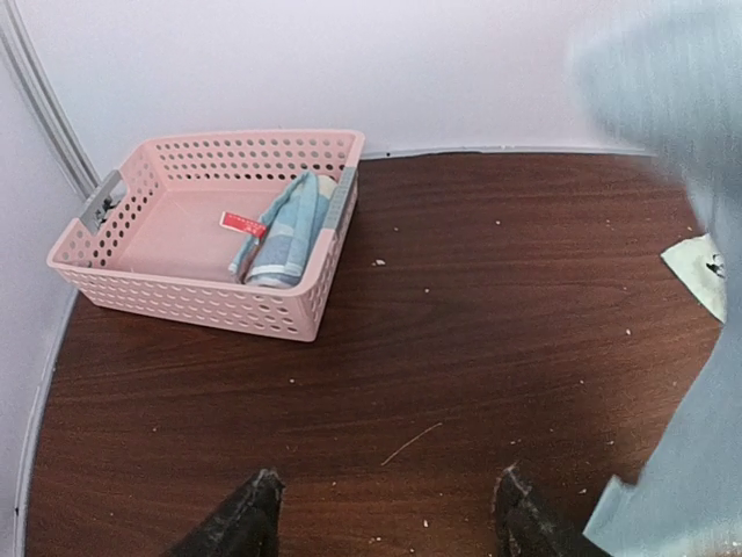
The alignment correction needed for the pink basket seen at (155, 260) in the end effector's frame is 25.7 cm left and 4.3 cm down.
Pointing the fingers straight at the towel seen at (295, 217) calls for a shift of 7.9 cm left and 0.7 cm up.
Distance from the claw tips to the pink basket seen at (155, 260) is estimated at 39.9 cm.
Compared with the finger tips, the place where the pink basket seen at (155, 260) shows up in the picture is higher.
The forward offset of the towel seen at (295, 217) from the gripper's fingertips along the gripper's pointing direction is 26.7 cm.
